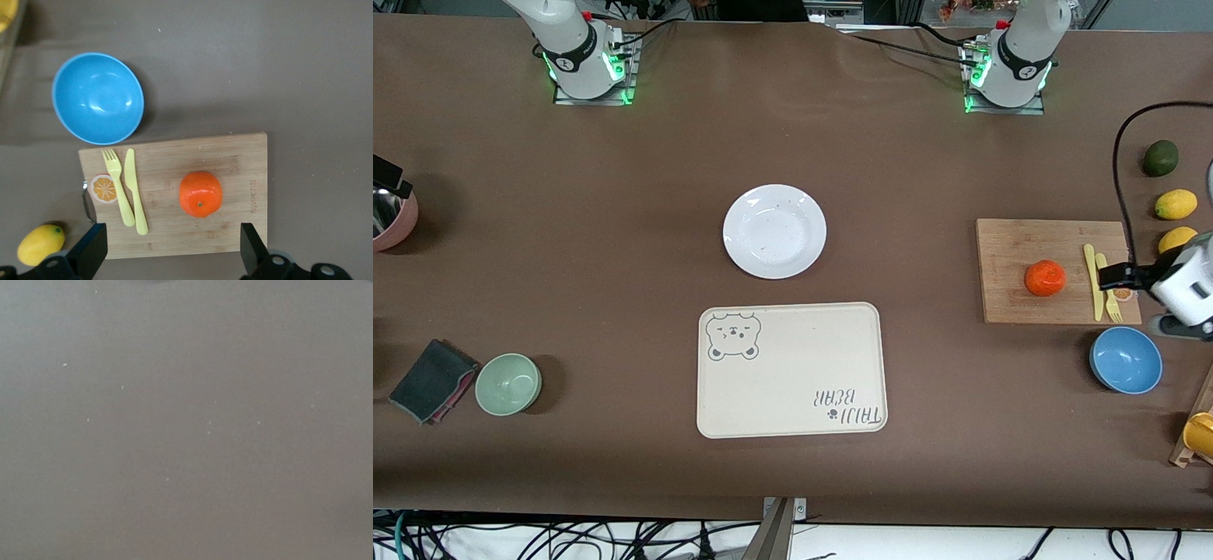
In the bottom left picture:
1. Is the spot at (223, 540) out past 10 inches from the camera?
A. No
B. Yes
B
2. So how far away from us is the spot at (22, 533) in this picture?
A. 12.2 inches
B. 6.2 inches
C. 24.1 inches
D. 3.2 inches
C
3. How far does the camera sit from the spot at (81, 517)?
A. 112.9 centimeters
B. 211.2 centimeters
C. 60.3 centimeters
C
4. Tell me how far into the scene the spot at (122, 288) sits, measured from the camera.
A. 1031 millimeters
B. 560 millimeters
B
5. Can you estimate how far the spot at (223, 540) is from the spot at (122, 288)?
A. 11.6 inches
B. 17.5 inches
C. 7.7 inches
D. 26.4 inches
A
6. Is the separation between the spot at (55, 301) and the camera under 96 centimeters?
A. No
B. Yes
B
